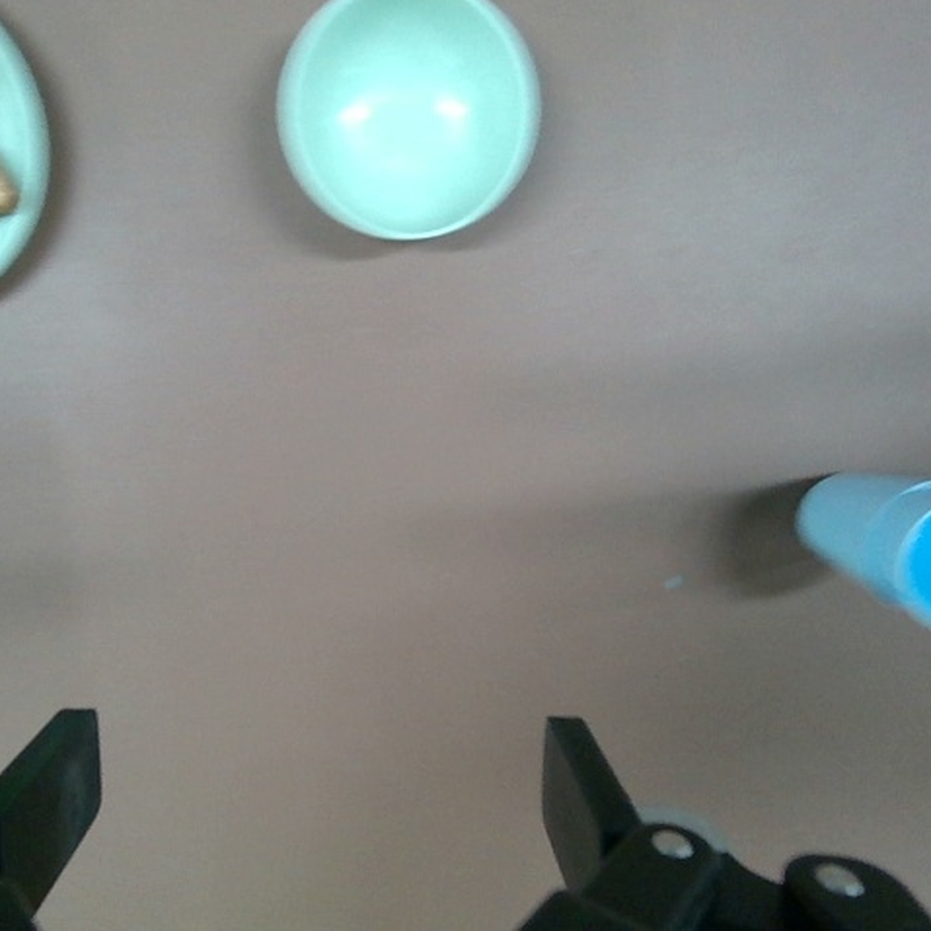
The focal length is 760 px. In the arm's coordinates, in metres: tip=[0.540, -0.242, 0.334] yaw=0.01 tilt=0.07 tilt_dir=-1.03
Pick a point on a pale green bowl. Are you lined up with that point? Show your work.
Pale green bowl: at (409, 94)
Going straight down, the gripper lands at: (336, 489)
Error right in the image: about 0.049 m
Error up in the image: about 0.241 m
Image right, in the arm's axes = (cos(yaw), sin(yaw)) = (cos(0.01), sin(0.01)) = (1.000, 0.010)
Image up, in the arm's axes = (-sin(yaw), cos(yaw)) = (-0.010, 1.000)
Move = error right * image right + error up * image up = 0.049 * (1.000, 0.010) + 0.241 * (-0.010, 1.000) = (0.047, 0.241) m
New position = tip + move = (0.540, -0.242) + (0.047, 0.241) = (0.587, -0.001) m
Length of the move = sqrt(0.047^2 + 0.241^2) = 0.246 m
Lined up (within 0.02 m)? 0.246 >= 0.02, so no
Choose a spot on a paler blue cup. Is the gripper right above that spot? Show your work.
Paler blue cup: at (906, 536)
Going straight down, the gripper lands at: (336, 489)
Error right in the image: about 0.313 m
Error up in the image: about -0.015 m
Image right, in the arm's axes = (cos(yaw), sin(yaw)) = (cos(0.01), sin(0.01)) = (1.000, 0.010)
Image up, in the arm's axes = (-sin(yaw), cos(yaw)) = (-0.010, 1.000)
Move = error right * image right + error up * image up = 0.313 * (1.000, 0.010) + (-0.015) * (-0.010, 1.000) = (0.313, -0.012) m
New position = tip + move = (0.540, -0.242) + (0.313, -0.012) = (0.853, -0.254) m
Length of the move = sqrt(0.313^2 + (-0.012)^2) = 0.313 m
Lined up (within 0.02 m)? 0.313 >= 0.02, so no
